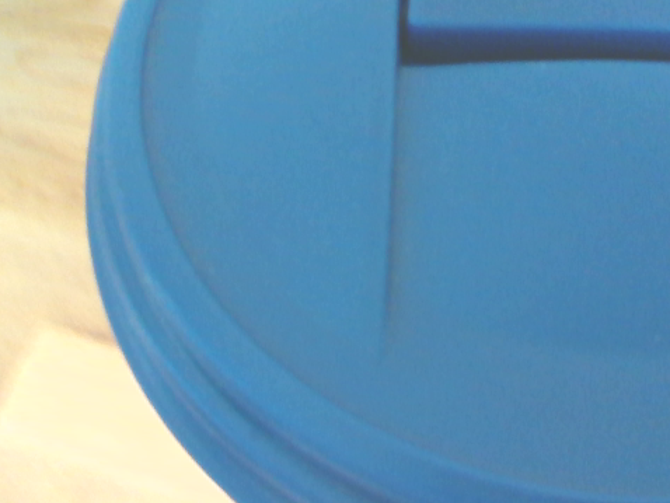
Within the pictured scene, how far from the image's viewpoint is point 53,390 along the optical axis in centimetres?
41.0

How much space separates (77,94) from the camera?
47.4cm

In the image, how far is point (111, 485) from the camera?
395 mm

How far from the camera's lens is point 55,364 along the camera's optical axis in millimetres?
415

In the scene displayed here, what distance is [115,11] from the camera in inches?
19.58

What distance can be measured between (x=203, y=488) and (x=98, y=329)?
95mm

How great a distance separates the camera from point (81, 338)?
1.381ft

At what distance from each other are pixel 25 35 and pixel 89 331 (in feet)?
0.591

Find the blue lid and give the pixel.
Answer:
(445, 287)

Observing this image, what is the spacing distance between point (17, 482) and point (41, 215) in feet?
0.446

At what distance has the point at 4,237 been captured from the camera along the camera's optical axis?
1.439ft

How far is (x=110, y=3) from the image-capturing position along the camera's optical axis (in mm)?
498

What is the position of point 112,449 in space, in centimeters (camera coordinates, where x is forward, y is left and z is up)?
(40.1, 10.5, -9.3)

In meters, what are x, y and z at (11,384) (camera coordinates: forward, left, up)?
(0.410, 0.155, -0.064)
